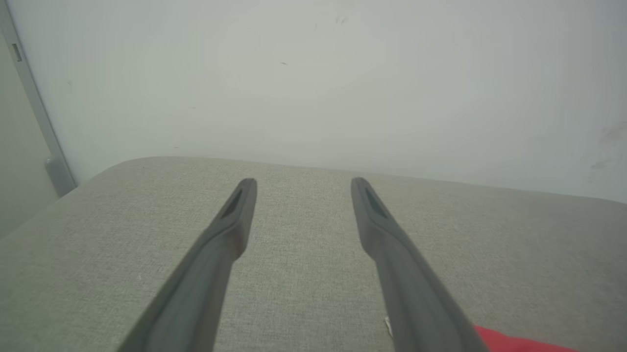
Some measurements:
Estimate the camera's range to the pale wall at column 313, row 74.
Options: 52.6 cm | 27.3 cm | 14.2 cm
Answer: 52.6 cm
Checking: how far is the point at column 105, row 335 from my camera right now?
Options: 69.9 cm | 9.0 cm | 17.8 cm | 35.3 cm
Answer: 17.8 cm
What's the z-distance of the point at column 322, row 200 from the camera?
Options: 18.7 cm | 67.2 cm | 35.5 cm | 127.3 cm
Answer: 35.5 cm
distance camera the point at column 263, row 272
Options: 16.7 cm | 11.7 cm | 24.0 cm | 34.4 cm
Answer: 24.0 cm
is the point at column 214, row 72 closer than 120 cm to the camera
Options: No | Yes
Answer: Yes
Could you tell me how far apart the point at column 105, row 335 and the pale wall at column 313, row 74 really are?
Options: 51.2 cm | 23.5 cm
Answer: 51.2 cm
